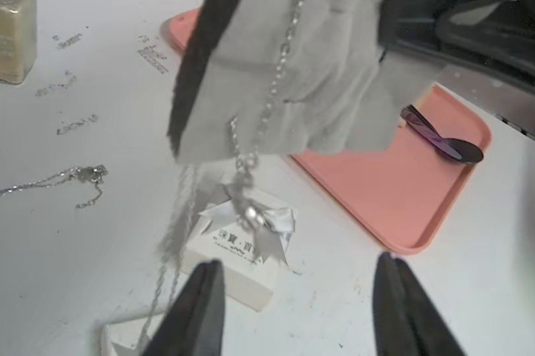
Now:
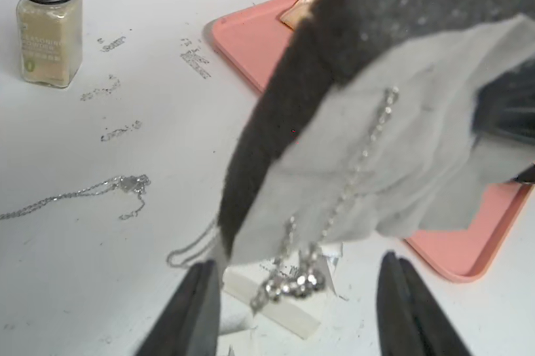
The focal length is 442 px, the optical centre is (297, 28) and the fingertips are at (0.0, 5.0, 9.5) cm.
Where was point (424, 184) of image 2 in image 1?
[342, 92]
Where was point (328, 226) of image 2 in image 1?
[263, 128]
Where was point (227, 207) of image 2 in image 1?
[175, 116]
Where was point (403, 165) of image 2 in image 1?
[322, 65]
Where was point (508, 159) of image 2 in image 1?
[412, 74]
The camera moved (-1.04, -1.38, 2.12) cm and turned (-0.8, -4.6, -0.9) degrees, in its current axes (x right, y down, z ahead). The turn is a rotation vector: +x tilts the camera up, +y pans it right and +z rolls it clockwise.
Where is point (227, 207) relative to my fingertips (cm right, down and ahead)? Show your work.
Match in image 1: (175, 116)
Lens distortion: small
With the camera's turn undone = (175, 116) rotated by (0.8, 4.6, 0.9) degrees = (211, 106)
Shift in y = 106 - 207 = -101 px
Pixels from centre = 106 - 28 = 78 px
Depth = (focal length * move down - pixels from centre * move ahead) / shift = (442 * (-1.38) - 78 * 2.12) / (-101) = (-609.96 - 165.36) / (-101) = -775.32 / (-101) = 7.7 cm
Right of the camera ~ -1.2 cm
Down from the camera ~ 2.9 cm
From the fingertips = (right, down, depth) - fingertips = (-1.2, 2.9, 7.7) - (0.0, 5.0, 9.5) = (-1.2, -2.1, -1.8) cm
If I closed now, would that point be between the fingertips? no
